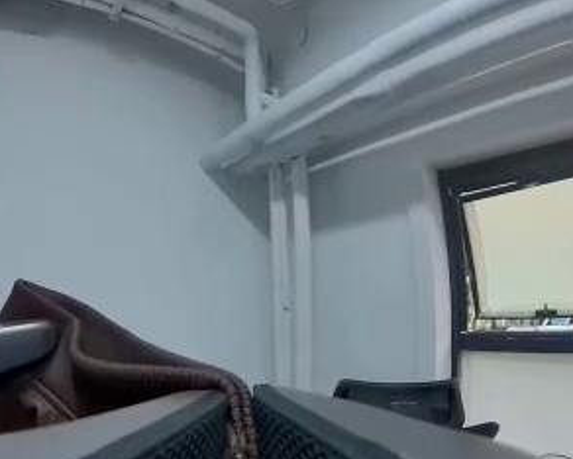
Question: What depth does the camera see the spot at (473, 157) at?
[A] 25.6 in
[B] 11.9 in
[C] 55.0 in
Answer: C

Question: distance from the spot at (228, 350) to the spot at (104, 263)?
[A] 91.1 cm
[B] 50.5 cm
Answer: A

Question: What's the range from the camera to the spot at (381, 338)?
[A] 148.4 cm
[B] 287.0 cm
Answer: A

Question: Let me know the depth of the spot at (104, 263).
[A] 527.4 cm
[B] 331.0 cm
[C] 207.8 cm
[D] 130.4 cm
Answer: D

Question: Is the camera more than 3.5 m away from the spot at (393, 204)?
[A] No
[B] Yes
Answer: A

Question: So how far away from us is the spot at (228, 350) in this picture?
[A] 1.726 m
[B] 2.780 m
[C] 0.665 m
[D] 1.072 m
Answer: A

